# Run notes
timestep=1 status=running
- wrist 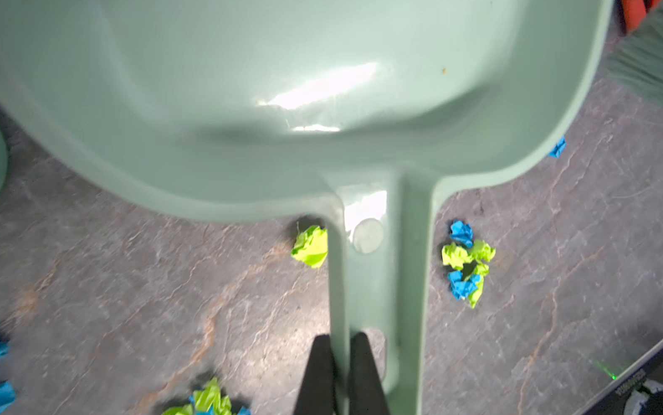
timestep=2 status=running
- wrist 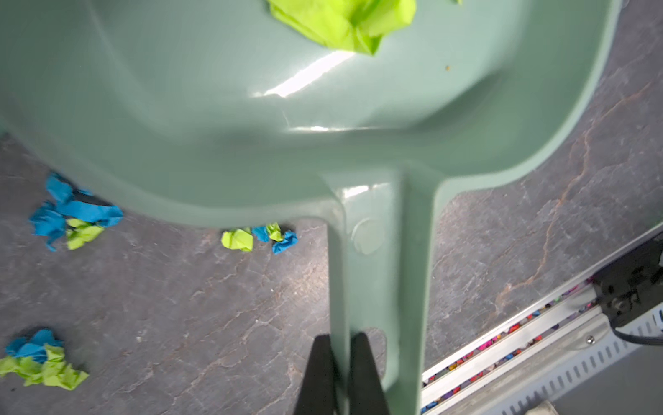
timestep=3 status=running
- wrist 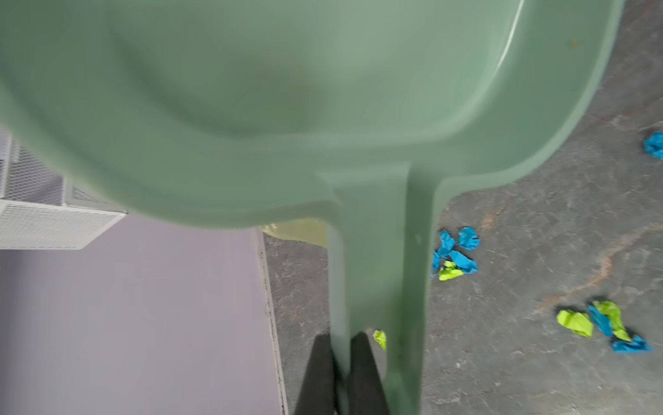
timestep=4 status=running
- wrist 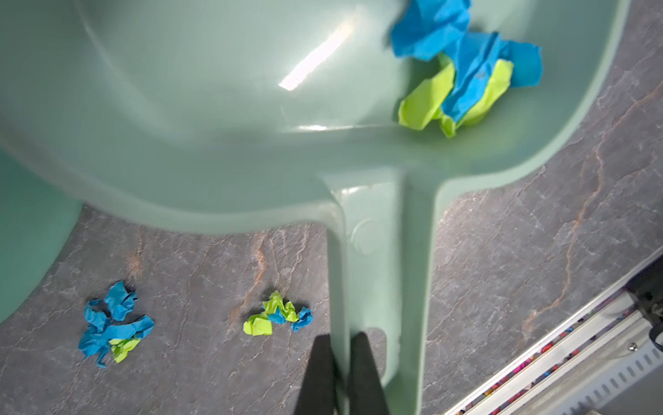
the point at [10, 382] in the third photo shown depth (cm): 34
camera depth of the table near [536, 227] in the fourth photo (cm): 27
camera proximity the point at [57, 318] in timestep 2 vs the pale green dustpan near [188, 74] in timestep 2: pale green dustpan near [188, 74] in timestep 2
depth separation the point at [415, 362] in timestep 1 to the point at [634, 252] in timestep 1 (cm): 22
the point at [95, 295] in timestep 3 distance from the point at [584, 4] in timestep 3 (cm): 57
